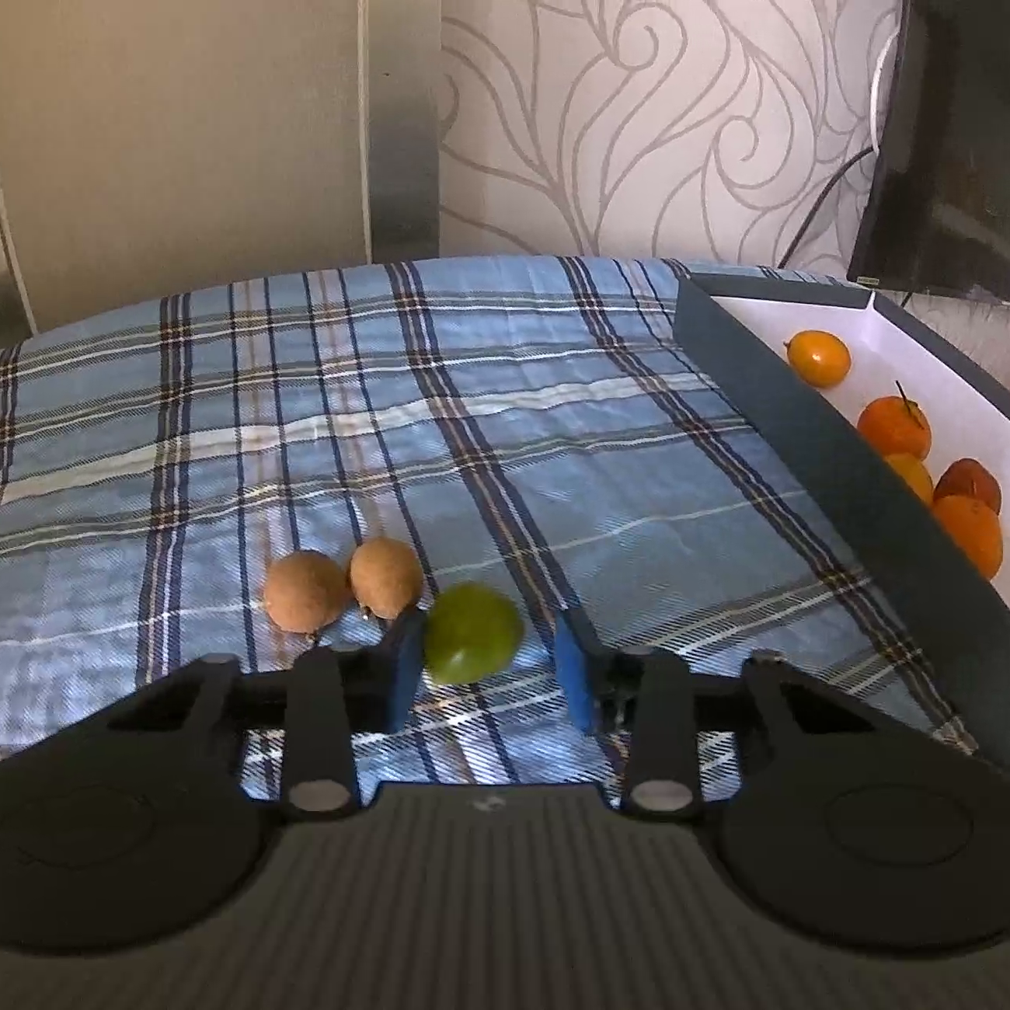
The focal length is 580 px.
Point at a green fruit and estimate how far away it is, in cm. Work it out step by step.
Location: (474, 632)
Endpoints: (473, 583), (473, 681)
Apparent span = 681 − 583 = 98 px
Real span ≈ 2.7 cm
Depth = focal length × real span / apparent span = 580 × 2.7 / 98 = 16.0 cm
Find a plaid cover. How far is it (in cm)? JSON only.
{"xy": [89, 499], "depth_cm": 20.1}
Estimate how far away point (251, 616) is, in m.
0.17
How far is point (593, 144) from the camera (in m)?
0.44
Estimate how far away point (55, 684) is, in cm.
13.9
